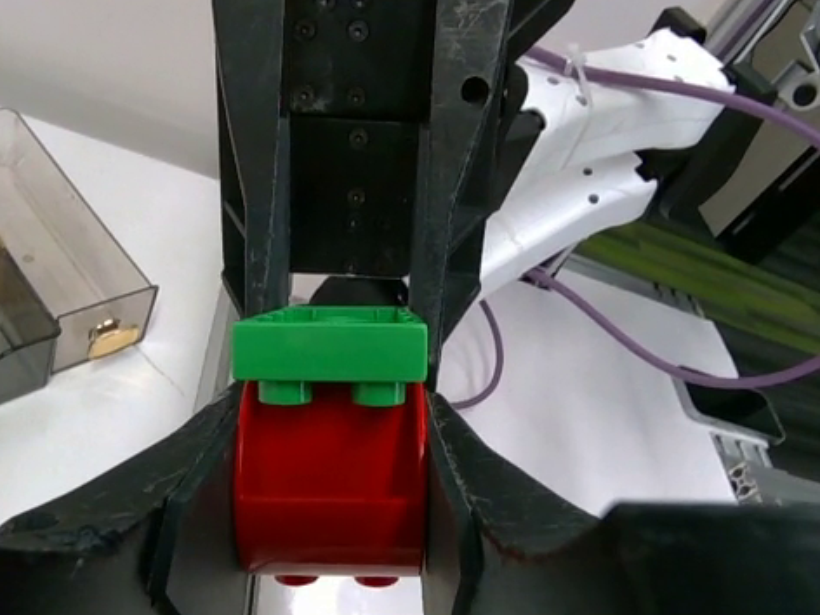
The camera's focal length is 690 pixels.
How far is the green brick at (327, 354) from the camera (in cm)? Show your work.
Real size ≈ 3.1 cm
Endpoints: (233, 353), (426, 357)
Size in pixels = √((426 − 233)² + (357 − 353)²) = 193 px
Depth = focal length × real size / size in pixels = 690 × 3.1 / 193 = 11.1 cm
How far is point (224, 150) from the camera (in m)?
0.203
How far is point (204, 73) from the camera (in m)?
0.681
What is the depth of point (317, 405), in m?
0.118
